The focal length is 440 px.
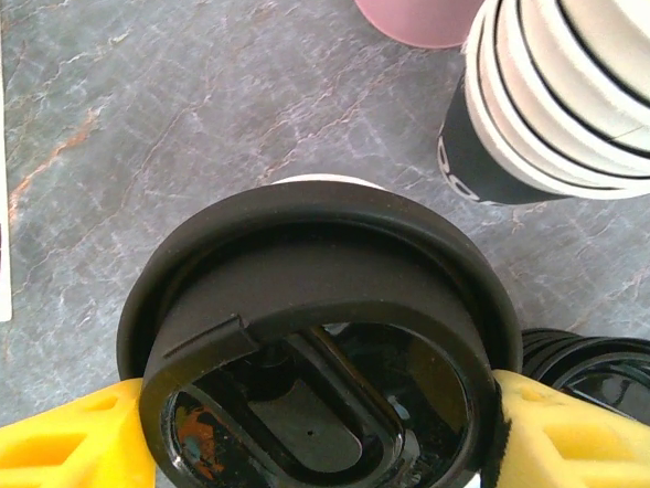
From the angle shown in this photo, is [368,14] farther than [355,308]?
Yes

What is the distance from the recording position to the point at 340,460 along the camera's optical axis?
0.289 ft

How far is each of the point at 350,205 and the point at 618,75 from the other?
0.205 feet

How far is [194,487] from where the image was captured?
0.089 metres

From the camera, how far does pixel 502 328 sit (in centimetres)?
8.9

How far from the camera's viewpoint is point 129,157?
0.261m

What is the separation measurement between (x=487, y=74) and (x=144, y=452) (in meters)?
0.136

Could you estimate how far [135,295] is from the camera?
83mm

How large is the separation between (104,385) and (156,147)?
0.477ft

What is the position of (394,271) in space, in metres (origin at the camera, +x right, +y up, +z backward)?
(0.012, -0.005, -0.074)

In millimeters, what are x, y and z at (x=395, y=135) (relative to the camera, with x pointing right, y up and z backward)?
(42, 64, -256)

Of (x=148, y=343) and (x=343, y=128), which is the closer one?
(x=148, y=343)

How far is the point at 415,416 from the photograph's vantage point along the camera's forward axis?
3.40 inches

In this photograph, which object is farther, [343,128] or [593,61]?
[343,128]

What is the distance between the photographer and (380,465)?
0.087m

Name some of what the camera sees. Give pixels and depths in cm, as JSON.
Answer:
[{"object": "black lid", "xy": [312, 306], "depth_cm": 6.6}]

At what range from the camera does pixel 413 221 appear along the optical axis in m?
0.077
